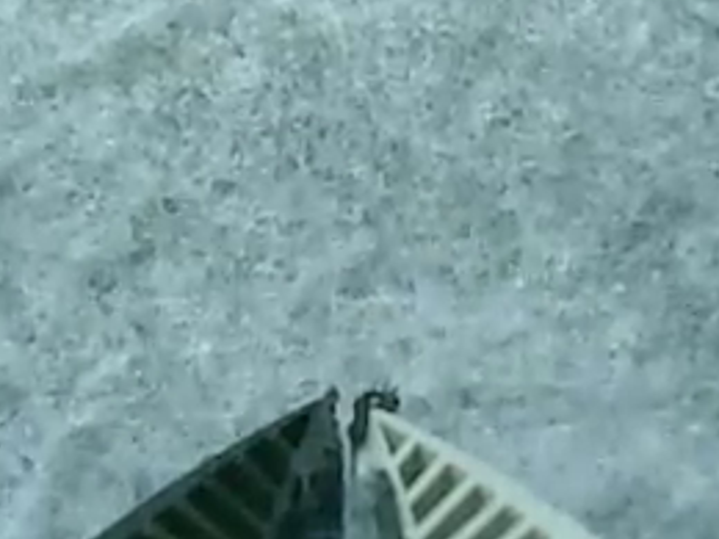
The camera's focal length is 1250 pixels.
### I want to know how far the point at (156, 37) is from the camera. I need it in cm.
The camera is 14.2 centimetres from the point at (156, 37).

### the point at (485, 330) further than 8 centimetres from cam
Yes

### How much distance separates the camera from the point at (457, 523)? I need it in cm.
Its depth is about 11.0 centimetres.

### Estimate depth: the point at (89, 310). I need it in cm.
About 14.1 centimetres from the camera.

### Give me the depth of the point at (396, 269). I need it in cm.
Depth: 13.4 centimetres.

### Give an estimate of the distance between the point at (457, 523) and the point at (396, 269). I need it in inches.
They're about 1.3 inches apart.

